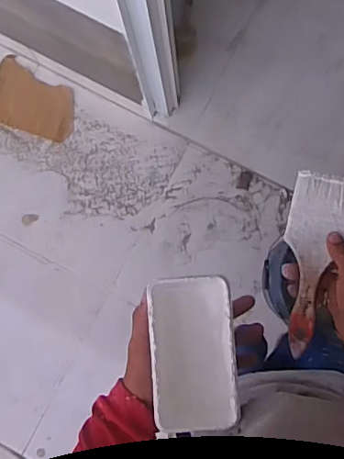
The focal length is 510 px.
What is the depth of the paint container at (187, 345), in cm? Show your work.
Edges: (187, 276), (198, 432)
Real span ≈ 15.4 cm
Span in pixels = √((198 - 187)² + (432 - 276)²) = 156 px
Depth = focal length × real span / span in pixels = 510 × 15.4 / 156 = 50.3 cm
